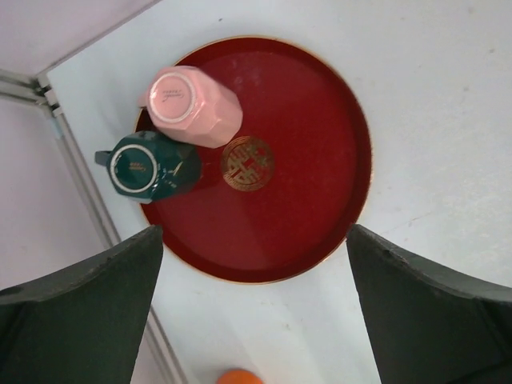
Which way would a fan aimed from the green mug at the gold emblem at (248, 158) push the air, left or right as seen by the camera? Right.
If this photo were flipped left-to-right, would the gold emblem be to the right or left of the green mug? Left.
